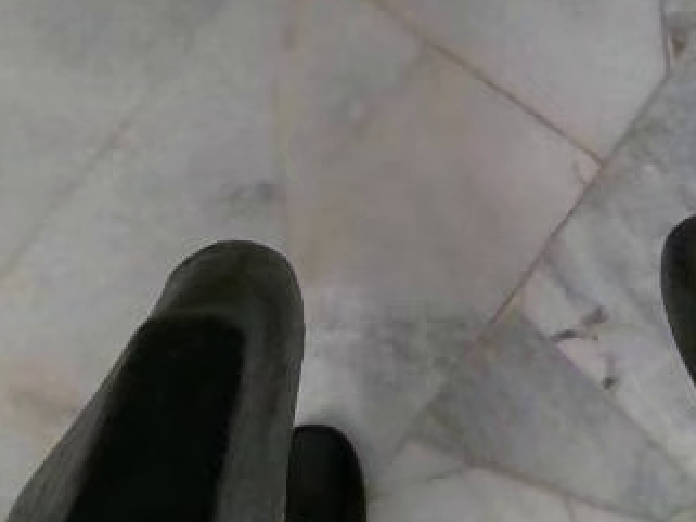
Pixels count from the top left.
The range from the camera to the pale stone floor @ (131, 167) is 66.7 centimetres.
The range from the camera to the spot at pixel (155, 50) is 67.5 centimetres.
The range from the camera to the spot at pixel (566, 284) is 64.6 centimetres.
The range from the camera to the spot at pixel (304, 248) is 65.7 centimetres.
